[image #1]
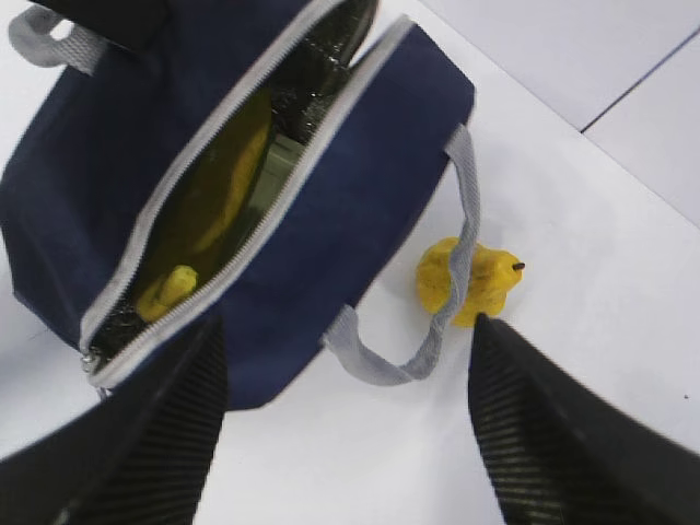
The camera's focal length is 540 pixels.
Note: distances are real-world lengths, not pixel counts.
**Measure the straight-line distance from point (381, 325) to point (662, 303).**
0.275 m

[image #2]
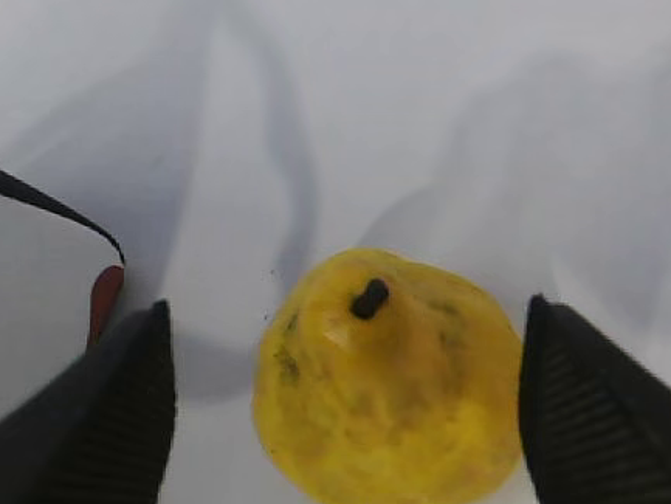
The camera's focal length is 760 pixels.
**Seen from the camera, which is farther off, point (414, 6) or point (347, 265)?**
point (414, 6)

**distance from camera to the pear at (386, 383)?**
0.162 m

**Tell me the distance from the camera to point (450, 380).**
0.172 m

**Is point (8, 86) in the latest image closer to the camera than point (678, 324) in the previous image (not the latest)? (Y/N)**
Y

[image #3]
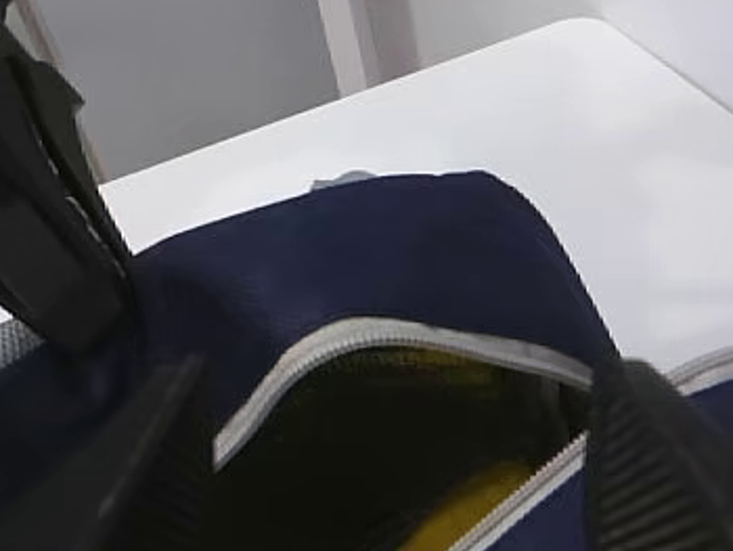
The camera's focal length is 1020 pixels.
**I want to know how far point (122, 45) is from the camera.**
1.278 m

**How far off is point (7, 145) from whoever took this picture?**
0.275 m

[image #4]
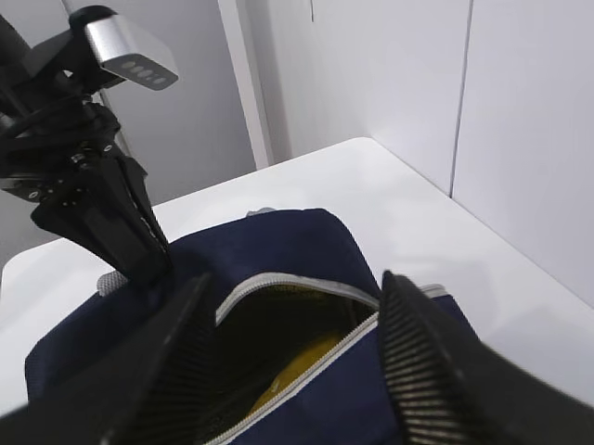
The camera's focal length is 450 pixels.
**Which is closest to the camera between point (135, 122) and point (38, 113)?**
point (38, 113)

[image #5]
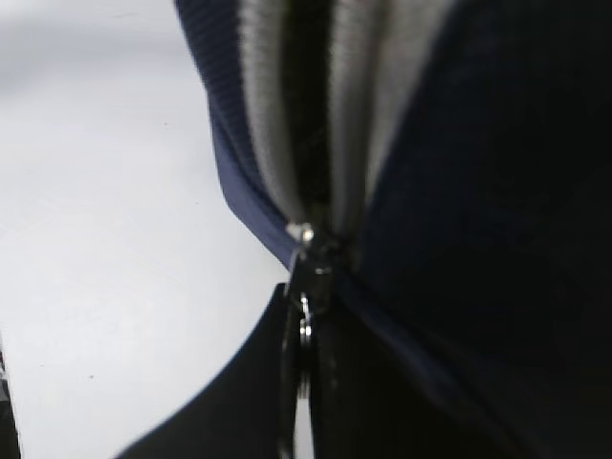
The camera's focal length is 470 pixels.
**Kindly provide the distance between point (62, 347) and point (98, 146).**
0.095 m

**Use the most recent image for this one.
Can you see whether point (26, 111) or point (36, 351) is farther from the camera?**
point (26, 111)

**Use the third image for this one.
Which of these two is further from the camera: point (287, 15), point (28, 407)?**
point (287, 15)

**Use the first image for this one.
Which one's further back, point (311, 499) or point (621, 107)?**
point (621, 107)

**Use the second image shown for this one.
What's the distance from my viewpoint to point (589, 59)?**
0.255 m

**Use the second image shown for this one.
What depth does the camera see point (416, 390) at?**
0.167 m

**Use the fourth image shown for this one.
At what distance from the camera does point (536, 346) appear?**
0.453 m

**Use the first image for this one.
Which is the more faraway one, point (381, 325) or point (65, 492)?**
point (381, 325)

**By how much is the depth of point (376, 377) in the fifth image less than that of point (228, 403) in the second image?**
0.186 m

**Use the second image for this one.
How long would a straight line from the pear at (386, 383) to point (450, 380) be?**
0.018 m

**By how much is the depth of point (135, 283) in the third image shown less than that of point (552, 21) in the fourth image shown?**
0.106 m

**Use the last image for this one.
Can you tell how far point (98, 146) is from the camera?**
0.225 m

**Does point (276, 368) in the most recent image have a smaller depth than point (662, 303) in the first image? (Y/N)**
Y

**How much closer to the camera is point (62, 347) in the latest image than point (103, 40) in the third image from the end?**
1.086 m

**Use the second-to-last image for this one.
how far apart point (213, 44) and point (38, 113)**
1.026 m

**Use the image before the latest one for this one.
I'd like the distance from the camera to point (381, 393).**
0.208 m

